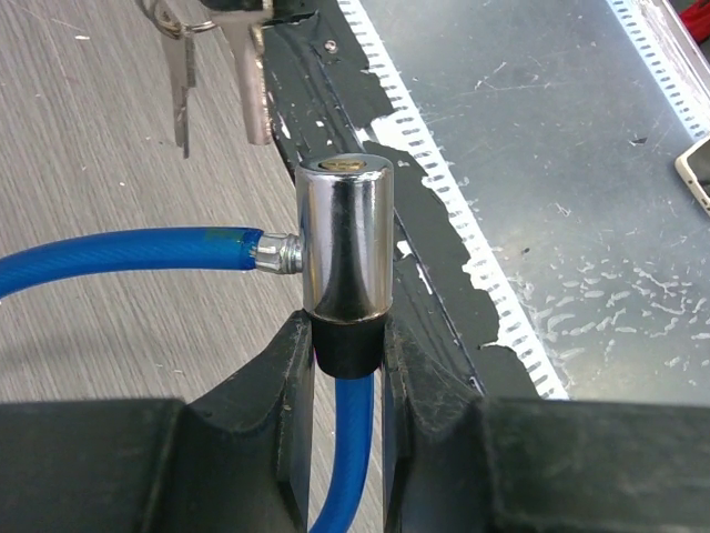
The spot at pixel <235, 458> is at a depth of 5.3 cm.
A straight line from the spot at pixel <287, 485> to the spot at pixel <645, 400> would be 39.8 cm long.
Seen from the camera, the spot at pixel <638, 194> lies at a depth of 46.9 cm.
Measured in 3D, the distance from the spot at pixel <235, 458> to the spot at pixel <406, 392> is 4.1 cm.
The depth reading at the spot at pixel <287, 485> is 8.8 cm.
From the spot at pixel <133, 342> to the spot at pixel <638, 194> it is 46.5 cm.
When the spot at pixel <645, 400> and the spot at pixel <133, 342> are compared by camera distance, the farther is the spot at pixel <645, 400>.
